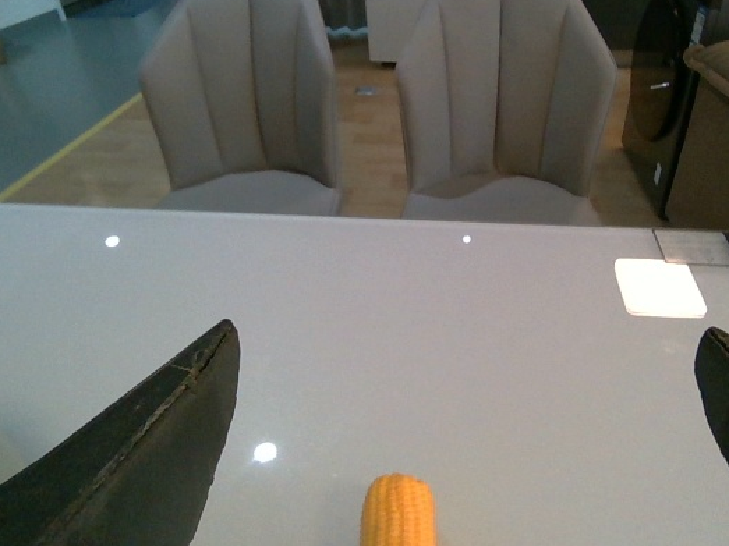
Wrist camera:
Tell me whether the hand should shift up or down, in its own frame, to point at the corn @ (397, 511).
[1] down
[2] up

[1]

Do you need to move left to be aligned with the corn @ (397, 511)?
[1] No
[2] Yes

[2]

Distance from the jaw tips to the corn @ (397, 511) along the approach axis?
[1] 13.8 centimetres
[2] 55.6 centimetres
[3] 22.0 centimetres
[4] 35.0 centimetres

[1]

